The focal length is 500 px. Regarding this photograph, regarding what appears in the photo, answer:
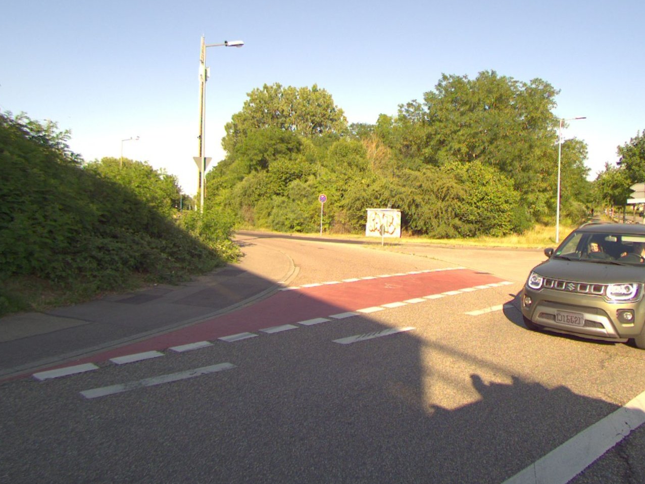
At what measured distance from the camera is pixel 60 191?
9766mm

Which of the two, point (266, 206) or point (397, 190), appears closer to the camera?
point (397, 190)

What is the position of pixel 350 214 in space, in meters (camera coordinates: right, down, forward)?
(2.27, -2.06, 39.86)

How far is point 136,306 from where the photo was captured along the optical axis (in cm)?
834

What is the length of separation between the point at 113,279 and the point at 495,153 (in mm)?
39073

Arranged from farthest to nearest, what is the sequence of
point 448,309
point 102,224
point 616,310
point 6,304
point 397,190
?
point 397,190
point 102,224
point 448,309
point 6,304
point 616,310

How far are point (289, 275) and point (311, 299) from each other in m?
3.41

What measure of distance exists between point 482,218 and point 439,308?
28.7 m

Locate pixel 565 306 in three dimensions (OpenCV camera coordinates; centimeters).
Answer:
(322, 82, 656)

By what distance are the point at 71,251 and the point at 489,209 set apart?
31.2 metres

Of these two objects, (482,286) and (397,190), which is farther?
(397,190)

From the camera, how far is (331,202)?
42690 mm

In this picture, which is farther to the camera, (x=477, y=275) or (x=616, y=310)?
(x=477, y=275)

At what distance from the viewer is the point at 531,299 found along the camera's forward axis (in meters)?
7.05

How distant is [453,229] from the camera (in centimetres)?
3595

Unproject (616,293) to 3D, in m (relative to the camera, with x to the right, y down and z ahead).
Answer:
(3.68, 0.61, 6.20)

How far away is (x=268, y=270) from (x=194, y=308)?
16.8ft

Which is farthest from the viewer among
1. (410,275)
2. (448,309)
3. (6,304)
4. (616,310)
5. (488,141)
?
(488,141)

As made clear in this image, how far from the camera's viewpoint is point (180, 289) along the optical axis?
10.0 m

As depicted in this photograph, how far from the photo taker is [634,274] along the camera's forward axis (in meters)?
6.20

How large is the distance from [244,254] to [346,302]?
8.20 metres

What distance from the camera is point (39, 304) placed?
7.81 meters

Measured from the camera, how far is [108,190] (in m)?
11.7
